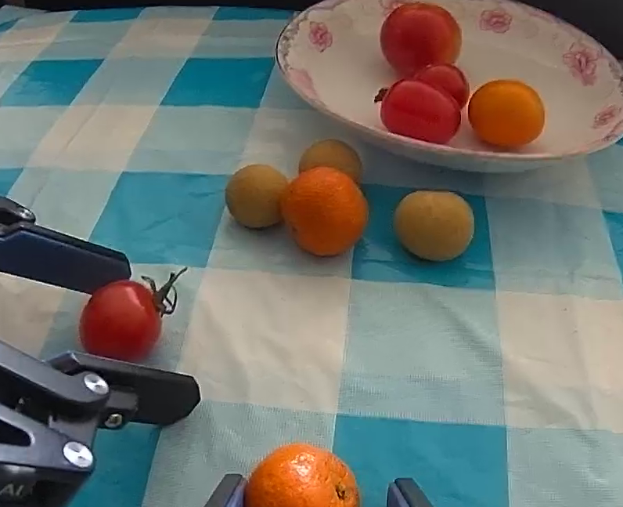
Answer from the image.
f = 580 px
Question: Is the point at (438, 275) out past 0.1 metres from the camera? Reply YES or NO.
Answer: YES

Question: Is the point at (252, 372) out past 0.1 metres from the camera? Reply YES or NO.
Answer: YES

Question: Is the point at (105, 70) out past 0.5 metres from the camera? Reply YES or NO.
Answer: NO

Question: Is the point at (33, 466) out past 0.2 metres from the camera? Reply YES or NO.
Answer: NO

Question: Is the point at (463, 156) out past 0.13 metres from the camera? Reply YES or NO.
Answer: YES

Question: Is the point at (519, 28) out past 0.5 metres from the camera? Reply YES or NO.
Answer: NO

